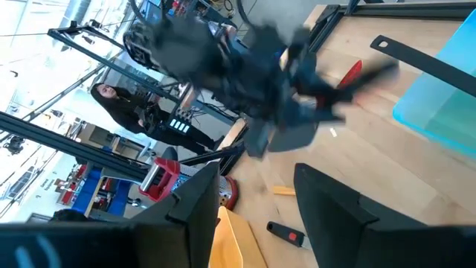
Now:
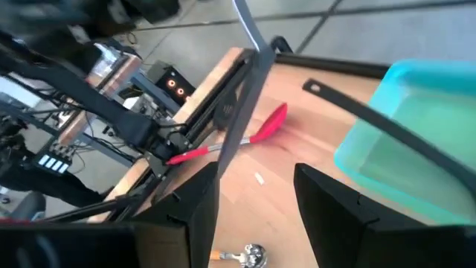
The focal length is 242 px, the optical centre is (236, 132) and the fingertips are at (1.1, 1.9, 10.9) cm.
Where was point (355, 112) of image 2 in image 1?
[419, 65]
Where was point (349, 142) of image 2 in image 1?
[414, 95]
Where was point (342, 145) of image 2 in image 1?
[403, 99]
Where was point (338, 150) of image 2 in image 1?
[397, 103]
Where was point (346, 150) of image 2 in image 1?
[407, 103]
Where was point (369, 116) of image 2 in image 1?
[434, 69]
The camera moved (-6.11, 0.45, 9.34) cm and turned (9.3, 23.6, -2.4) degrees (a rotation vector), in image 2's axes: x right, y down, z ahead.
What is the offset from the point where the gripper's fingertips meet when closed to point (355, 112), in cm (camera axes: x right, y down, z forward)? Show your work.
Match in image 1: (419, 65)
Lens distortion: small
Corrected for the turn = (419, 65) rotated by (-9.3, -23.6, 2.4) degrees = (293, 119)
Parallax in x = 293 - 355 = -62 px
Pixels from centre = 293 - 236 = 57 px
Depth = (focal length × move right - pixels from centre × move ahead) / parallax = (242 × (-6.11) - 57 × 9.34) / (-62) = (-1478.62 - 532.38) / (-62) = -2011 / (-62) = 32.4 cm
Right of the camera = (x - centre x) × depth / focal length = (355 - 236) × 32.4 / 242 = 15.9 cm
Down from the camera = (y - centre y) × depth / focal length = (112 - 132) × 32.4 / 242 = -2.7 cm
Offset = (right, down, depth) - fingertips = (15.9, -2.7, 32.4) - (1.1, 1.9, 10.9) = (14.8, -4.6, 21.5) cm
Would closing now pinch that exact spot? no
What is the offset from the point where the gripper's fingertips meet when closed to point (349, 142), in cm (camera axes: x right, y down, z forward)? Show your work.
Match in image 1: (414, 95)
Lens distortion: small
Corrected for the turn = (414, 95) rotated by (-9.3, -23.6, 2.4) degrees = (290, 142)
Parallax in x = 290 - 349 = -59 px
Pixels from centre = 290 - 236 = 54 px
Depth = (focal length × move right - pixels from centre × move ahead) / parallax = (242 × (-6.11) - 54 × 9.34) / (-59) = (-1478.62 - 504.36) / (-59) = -1982.98 / (-59) = 33.6 cm
Right of the camera = (x - centre x) × depth / focal length = (349 - 236) × 33.6 / 242 = 15.7 cm
Down from the camera = (y - centre y) × depth / focal length = (142 - 132) × 33.6 / 242 = 1.4 cm
Offset = (right, down, depth) - fingertips = (15.7, 1.4, 33.6) - (1.1, 1.9, 10.9) = (14.6, -0.5, 22.7) cm
Would closing now pinch that exact spot? no
